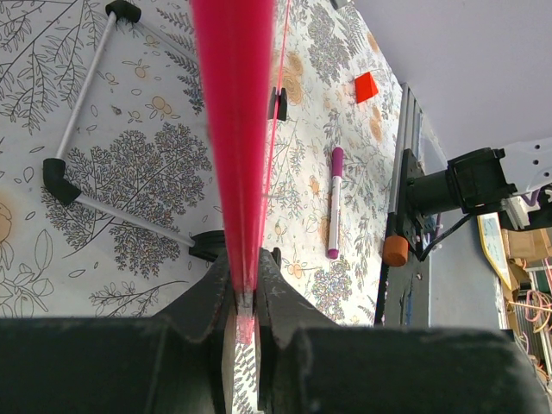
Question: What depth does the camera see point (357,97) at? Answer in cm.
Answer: 56.8 centimeters

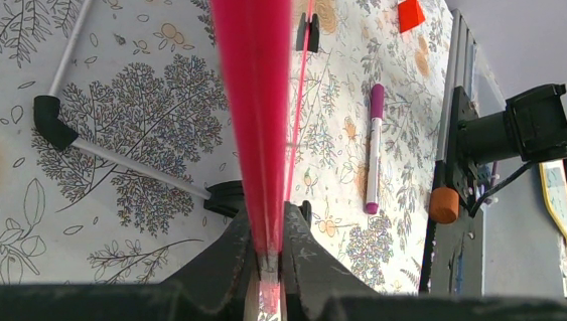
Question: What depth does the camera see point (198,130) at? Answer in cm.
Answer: 26.3 centimeters

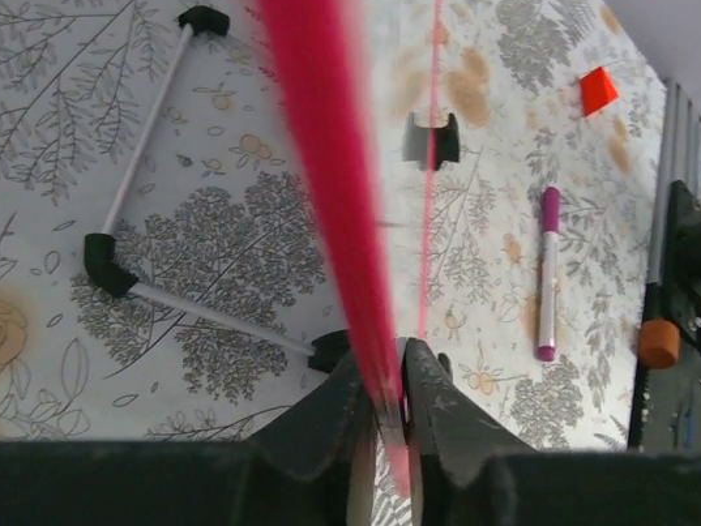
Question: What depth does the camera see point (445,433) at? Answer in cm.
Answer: 8.3 centimeters

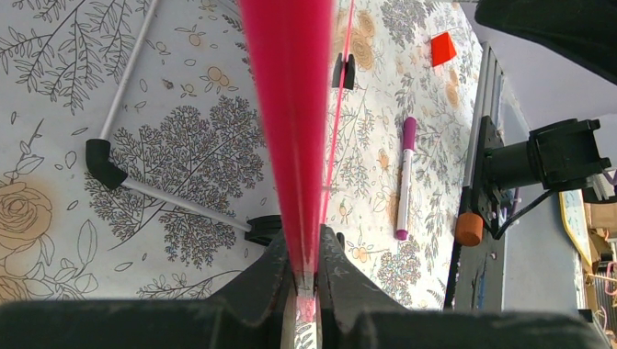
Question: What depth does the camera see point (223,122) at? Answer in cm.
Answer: 25.8 centimeters

